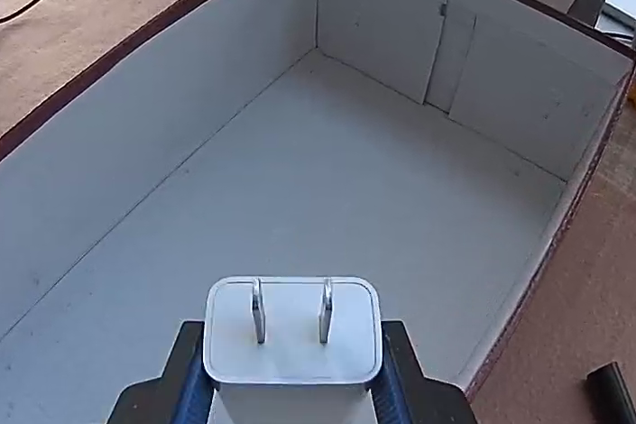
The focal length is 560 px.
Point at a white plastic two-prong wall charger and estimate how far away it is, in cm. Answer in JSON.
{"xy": [290, 346], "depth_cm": 10.5}
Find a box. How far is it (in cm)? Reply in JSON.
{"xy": [345, 106], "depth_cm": 33.4}
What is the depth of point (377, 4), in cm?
30.1
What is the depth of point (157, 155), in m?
0.286
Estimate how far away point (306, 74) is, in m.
0.350
